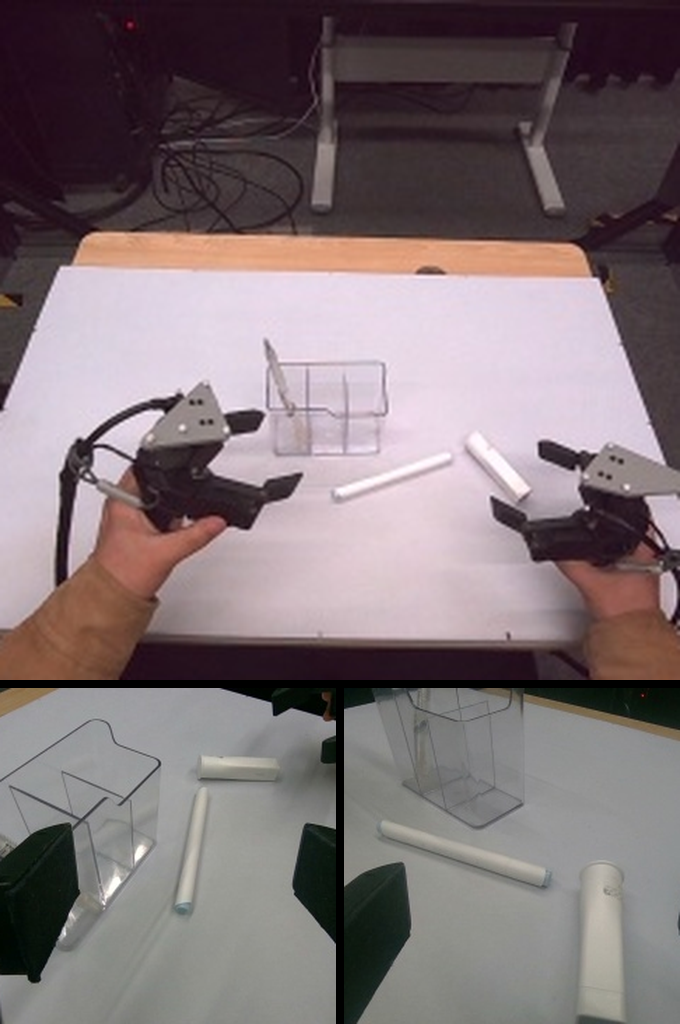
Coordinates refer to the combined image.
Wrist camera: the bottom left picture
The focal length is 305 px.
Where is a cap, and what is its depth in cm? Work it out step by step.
Location: (237, 768)
Opposite edges: (198, 767), (279, 770)
Span in pixels = √((279 - 198)² + (770 - 767)²) = 81 px
Actual span ≈ 9.1 cm
Depth = focal length × actual span / span in pixels = 305 × 9.1 / 81 = 34.3 cm
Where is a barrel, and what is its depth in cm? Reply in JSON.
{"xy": [190, 849], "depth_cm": 26.8}
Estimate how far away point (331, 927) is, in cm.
9.1
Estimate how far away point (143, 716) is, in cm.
43.1
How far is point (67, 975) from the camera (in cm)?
20.8
